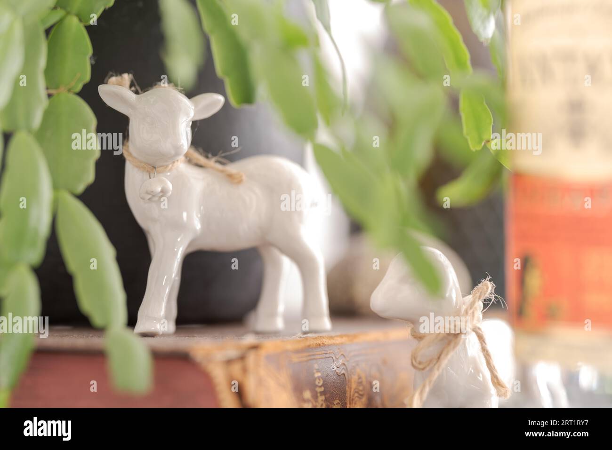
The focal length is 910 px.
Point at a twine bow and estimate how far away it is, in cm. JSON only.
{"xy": [452, 345], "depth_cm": 37.3}
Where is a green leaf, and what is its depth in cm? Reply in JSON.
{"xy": [91, 263], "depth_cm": 28.1}
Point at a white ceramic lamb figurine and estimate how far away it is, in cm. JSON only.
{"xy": [212, 209], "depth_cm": 40.8}
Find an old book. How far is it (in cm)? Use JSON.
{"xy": [230, 370], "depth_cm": 33.5}
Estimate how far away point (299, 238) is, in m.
0.422
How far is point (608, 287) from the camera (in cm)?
32.5
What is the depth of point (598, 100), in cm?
32.8
